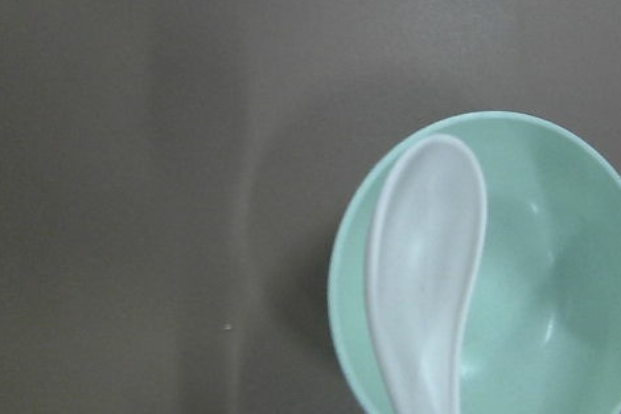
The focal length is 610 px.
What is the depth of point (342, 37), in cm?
28.3
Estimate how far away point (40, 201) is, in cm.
23.8
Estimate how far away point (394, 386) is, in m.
0.15
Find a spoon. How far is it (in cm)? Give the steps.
Position in the image: (428, 224)
Opposite edges: (367, 317), (463, 324)
Apparent size = sqrt((463 - 367)^2 + (324 - 317)^2) = 96 px
Physical size ≈ 2.7 cm
Distance = focal length * physical size / apparent size = 610 * 2.7 / 96 = 17.2 cm
